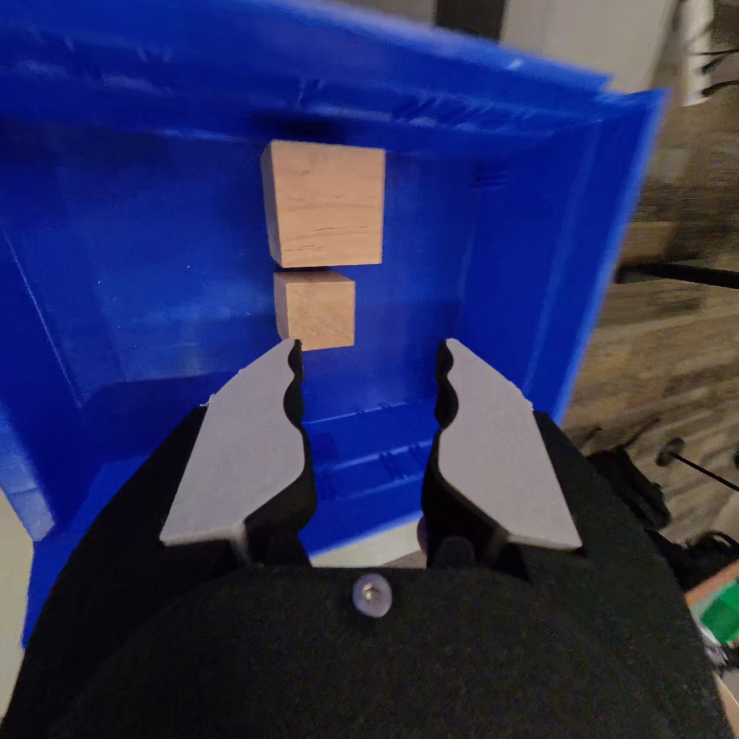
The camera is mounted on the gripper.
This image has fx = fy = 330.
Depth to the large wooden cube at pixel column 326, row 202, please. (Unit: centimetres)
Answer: In camera coordinates, the large wooden cube at pixel column 326, row 202 has a depth of 15.1 cm.
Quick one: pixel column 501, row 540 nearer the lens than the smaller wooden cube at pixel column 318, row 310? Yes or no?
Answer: Yes.
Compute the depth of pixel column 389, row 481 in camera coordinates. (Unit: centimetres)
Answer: Looking through the camera, pixel column 389, row 481 is about 21.2 cm away.
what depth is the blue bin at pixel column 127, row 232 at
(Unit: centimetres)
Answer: From the lens, the blue bin at pixel column 127, row 232 is about 16.9 cm away.
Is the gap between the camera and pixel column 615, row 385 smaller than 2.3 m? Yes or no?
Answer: Yes.
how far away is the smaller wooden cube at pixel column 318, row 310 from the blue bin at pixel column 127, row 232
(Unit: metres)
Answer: The distance of the blue bin at pixel column 127, row 232 from the smaller wooden cube at pixel column 318, row 310 is about 0.104 m.
